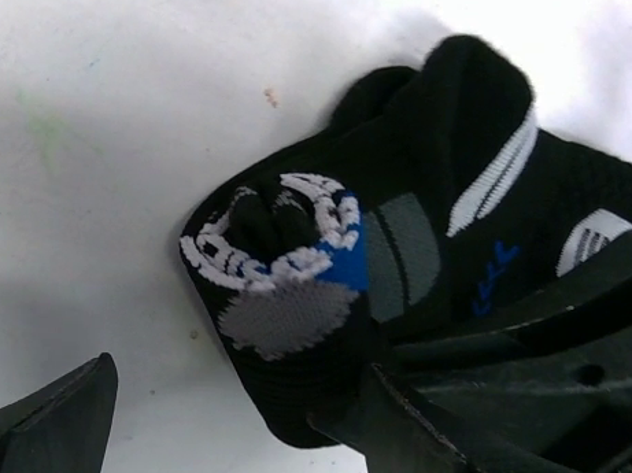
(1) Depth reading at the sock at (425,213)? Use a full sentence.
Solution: Judging by eye, the sock at (425,213) is 16.7 cm from the camera.
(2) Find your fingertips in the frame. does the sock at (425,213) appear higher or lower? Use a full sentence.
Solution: The sock at (425,213) is higher in the frame.
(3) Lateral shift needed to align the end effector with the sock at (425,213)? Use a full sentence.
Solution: The off-center distance of the sock at (425,213) from the gripper centerline is 5.8 cm to the right.
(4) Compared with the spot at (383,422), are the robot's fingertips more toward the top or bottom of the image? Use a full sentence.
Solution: The robot's fingertips are nearer the top of the image than the spot at (383,422).
